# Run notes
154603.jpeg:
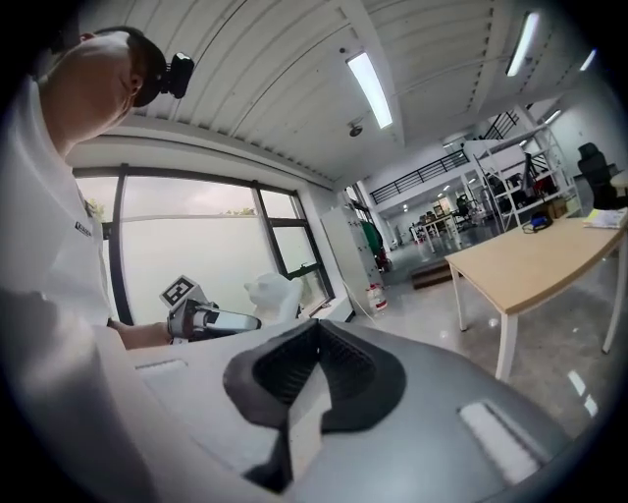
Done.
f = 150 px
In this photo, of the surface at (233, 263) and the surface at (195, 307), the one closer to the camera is the surface at (195, 307).
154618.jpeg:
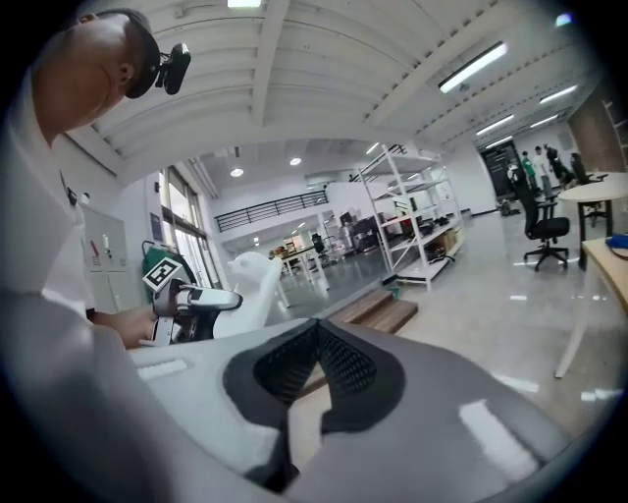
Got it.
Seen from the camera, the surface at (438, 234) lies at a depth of 1.76 m.
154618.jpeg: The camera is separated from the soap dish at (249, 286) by 0.21 m.
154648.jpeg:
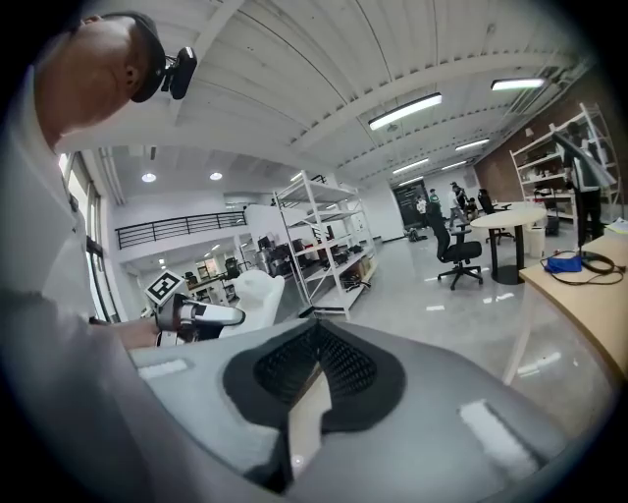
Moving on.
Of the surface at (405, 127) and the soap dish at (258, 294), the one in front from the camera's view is the soap dish at (258, 294).
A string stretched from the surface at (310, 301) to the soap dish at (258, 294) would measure 1.86 m.
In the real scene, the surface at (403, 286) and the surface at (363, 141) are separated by 2.91 m, point to point.
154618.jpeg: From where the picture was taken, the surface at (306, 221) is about 7.05 m away.
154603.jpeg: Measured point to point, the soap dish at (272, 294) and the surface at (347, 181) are 3.53 m apart.
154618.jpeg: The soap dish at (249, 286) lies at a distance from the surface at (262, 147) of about 6.47 m.
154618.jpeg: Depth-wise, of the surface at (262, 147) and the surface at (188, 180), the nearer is the surface at (188, 180).
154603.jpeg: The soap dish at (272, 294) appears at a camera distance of 0.20 m.
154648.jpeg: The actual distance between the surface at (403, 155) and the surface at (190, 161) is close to 6.94 m.
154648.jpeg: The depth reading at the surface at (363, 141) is 2.66 m.
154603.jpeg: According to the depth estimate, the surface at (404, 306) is 1.94 m from the camera.
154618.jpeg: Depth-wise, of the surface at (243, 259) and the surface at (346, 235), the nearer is the surface at (243, 259).
